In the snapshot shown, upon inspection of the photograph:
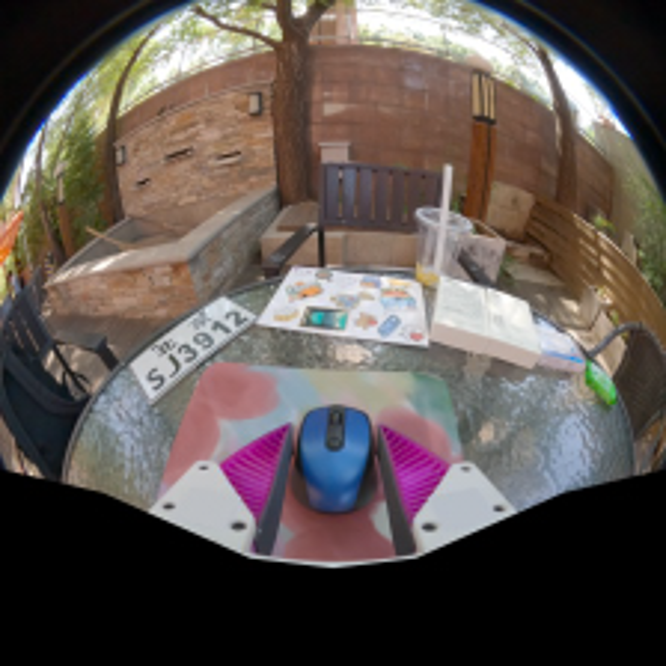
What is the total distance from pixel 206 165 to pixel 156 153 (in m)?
0.92

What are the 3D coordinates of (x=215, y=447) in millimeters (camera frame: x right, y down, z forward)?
(-104, 101, 196)

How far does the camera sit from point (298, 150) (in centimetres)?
228.5

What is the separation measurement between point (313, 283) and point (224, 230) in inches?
60.17

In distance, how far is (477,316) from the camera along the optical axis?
28.7cm

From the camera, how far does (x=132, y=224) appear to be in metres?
2.77

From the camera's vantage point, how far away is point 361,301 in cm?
35.2

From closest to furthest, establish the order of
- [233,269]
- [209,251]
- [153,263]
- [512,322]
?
[512,322]
[153,263]
[209,251]
[233,269]

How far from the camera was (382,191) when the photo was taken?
0.87m

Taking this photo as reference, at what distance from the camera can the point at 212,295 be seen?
1.57 m

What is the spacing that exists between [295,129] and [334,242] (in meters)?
1.49

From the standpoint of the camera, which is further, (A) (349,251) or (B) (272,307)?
(A) (349,251)

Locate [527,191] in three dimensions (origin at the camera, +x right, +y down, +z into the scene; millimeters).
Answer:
(2575, -1860, 2281)

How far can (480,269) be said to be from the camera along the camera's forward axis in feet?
2.03

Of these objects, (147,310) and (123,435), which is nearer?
(123,435)

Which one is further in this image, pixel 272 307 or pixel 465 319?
pixel 272 307

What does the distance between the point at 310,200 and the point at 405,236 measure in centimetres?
142.1

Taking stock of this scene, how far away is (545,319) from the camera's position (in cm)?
31.7

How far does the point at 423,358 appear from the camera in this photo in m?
0.28

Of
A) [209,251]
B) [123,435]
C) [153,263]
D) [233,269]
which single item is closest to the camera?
[123,435]

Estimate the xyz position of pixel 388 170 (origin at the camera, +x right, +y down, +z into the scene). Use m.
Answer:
(0.205, -0.605, 0.826)

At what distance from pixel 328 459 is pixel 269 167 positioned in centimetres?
307.2

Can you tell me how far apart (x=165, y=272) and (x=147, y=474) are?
1477mm
